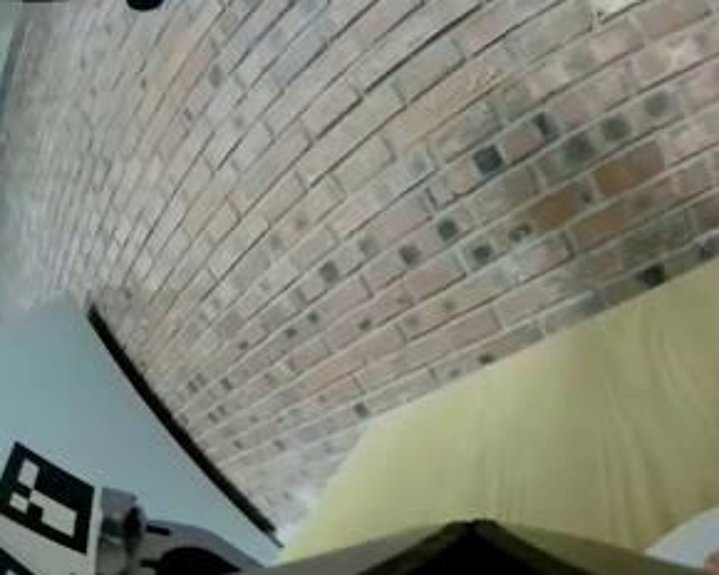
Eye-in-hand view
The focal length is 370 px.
The camera sees point column 603, row 115 at a depth of 45.5 cm.
Of point column 509, row 206 and point column 162, row 271, the camera is farther from point column 162, row 271.
The direct distance between point column 509, row 206 and point column 162, row 271 works out to 93.7 cm.
Between point column 598, row 338 and point column 504, row 328, the more distant from the lens is point column 504, row 328.
Of point column 502, row 511 and point column 425, row 482, the one nearer the lens is point column 502, row 511.
